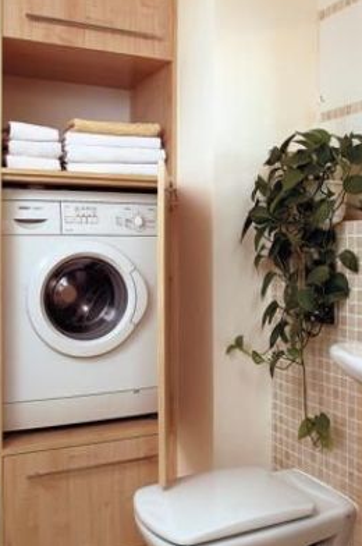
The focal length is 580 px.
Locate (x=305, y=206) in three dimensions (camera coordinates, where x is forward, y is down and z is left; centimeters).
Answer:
(176, -20, -38)

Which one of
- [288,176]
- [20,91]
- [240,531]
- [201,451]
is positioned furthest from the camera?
[20,91]

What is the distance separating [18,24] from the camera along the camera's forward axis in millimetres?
1936

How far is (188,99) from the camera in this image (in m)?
2.09

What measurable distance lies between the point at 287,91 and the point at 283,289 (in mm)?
695

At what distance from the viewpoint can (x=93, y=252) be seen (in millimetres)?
2024

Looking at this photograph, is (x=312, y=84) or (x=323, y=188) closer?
(x=323, y=188)

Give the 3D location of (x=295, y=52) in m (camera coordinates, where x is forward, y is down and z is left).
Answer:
(2.06, -0.78, -0.41)

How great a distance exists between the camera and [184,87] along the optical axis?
2125mm

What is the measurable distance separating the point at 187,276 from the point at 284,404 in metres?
0.57

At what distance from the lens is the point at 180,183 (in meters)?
2.17

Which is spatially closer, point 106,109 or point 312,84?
point 312,84

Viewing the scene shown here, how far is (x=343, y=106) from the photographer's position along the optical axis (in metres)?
1.96

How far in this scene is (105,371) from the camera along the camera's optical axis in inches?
81.1

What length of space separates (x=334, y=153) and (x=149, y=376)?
102 centimetres

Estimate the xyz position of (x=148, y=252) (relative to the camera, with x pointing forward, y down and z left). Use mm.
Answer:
(2120, -73, 119)

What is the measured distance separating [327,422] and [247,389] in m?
0.35

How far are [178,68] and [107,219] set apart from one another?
0.62m

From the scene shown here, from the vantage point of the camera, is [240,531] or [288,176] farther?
[288,176]

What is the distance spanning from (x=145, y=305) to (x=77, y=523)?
79 cm

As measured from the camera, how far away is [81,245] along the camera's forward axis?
2008 millimetres

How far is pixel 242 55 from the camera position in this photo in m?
1.98

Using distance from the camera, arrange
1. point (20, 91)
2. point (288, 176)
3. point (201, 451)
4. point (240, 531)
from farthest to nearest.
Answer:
point (20, 91) → point (201, 451) → point (288, 176) → point (240, 531)
